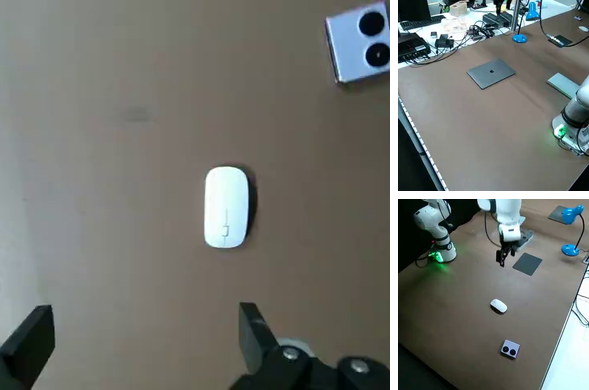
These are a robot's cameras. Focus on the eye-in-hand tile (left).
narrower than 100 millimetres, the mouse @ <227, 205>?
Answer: yes
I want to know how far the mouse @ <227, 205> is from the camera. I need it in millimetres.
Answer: 418 millimetres
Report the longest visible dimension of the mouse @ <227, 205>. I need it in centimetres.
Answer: 11.1 centimetres
